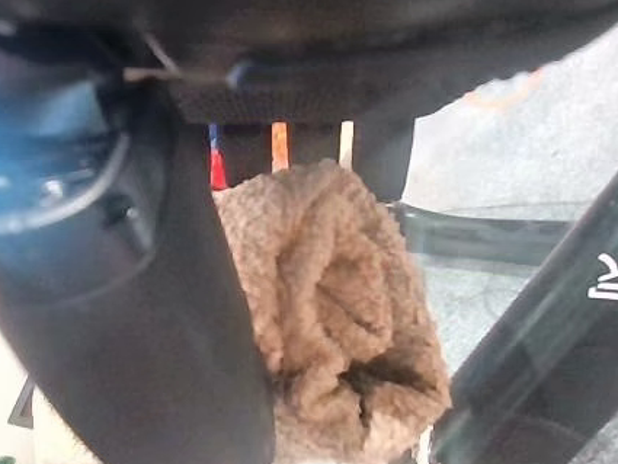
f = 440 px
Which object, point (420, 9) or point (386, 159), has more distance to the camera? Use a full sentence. In this photo, of point (420, 9) and point (386, 159), the more distant one is point (386, 159).
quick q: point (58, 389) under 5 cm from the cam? nope
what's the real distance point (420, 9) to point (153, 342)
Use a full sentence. The distance separating point (420, 9) and point (153, 342) is roughly 6 cm.
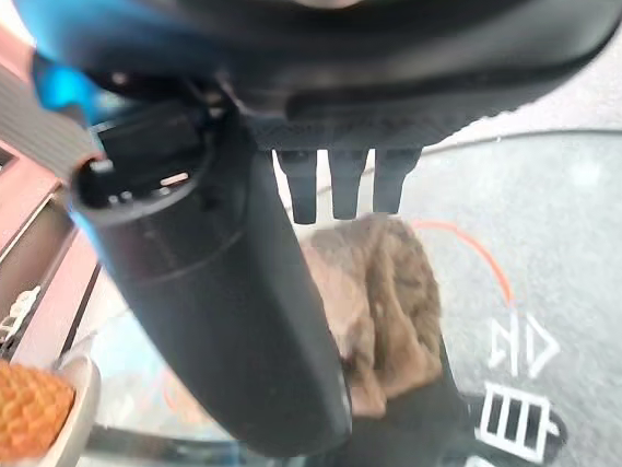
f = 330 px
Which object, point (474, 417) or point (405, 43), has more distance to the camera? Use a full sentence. In this photo, of point (474, 417) and point (405, 43), the more distant one is point (474, 417).
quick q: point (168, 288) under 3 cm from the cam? nope
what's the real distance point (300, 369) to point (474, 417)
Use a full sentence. The distance separating point (300, 369) and point (474, 417) is roughly 11 cm.
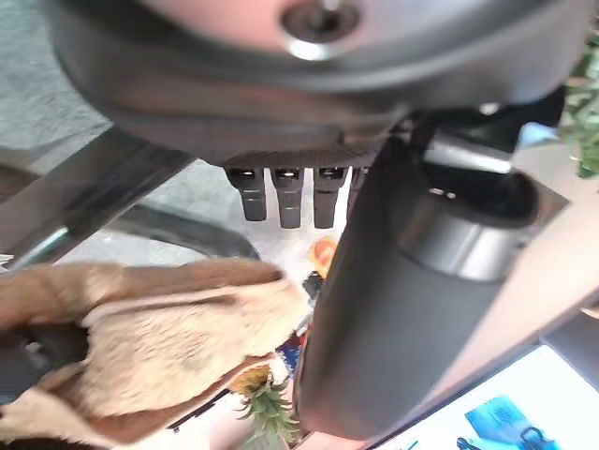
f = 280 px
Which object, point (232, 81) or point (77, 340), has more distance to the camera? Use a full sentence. In this photo, of point (232, 81) and point (77, 340), the more distant one is point (77, 340).
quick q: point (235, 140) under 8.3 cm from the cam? yep
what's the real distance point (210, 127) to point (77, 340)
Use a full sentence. The distance separating point (210, 127) and point (77, 340) is roughly 13 cm.
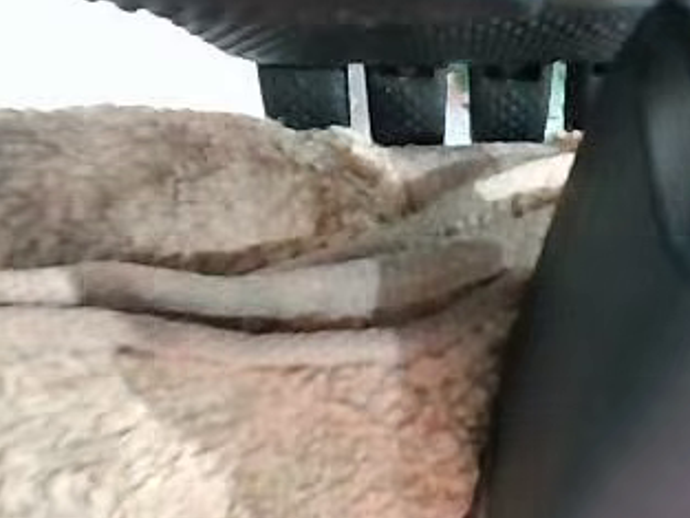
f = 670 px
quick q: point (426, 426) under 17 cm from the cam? yep
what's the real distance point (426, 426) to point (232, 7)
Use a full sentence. The distance separating point (426, 426) and point (232, 7) is roughly 5 cm.
